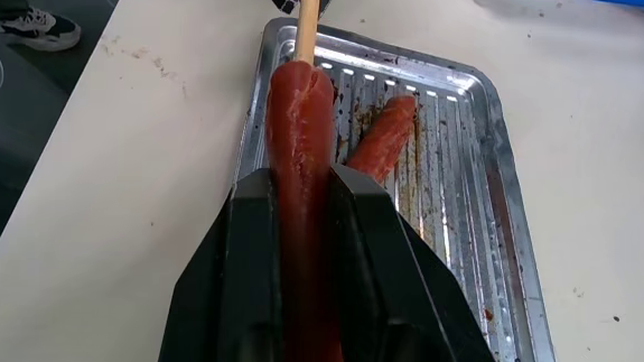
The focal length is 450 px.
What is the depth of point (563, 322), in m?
0.20
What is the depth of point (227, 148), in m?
0.20
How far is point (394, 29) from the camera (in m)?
0.27
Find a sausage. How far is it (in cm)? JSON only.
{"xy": [376, 154], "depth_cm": 19.4}
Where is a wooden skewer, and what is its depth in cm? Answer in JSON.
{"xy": [309, 11], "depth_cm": 11.7}
